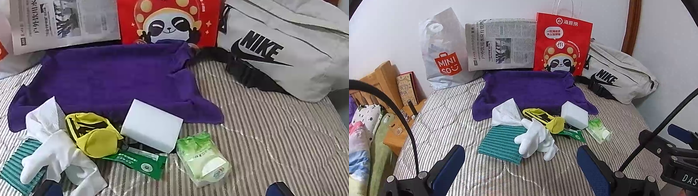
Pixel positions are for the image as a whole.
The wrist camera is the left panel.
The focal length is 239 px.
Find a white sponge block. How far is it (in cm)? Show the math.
Location: (152, 125)
Edges: (126, 115), (177, 138)
Size in the image = √((177 − 126)² + (138 − 115)²) = 56 px
Real size ≈ 8.1 cm
Distance from the camera = focal length × real size / size in the image = 239 × 8.1 / 56 = 34.6 cm
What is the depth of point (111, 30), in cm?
52.8
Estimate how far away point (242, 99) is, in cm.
44.5
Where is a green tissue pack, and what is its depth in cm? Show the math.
Location: (203, 159)
Edges: (185, 170), (217, 147)
Size in the image = √((217 − 185)² + (170 − 147)²) = 39 px
Real size ≈ 5.5 cm
Distance from the camera = focal length × real size / size in the image = 239 × 5.5 / 39 = 33.7 cm
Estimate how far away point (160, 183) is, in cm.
32.6
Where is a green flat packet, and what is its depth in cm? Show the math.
Location: (140, 161)
Edges: (119, 151), (163, 169)
Size in the image = √((163 − 119)² + (169 − 151)²) = 48 px
Real size ≈ 7.0 cm
Distance from the camera = focal length × real size / size in the image = 239 × 7.0 / 48 = 34.9 cm
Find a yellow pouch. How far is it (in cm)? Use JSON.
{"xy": [94, 135], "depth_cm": 31.1}
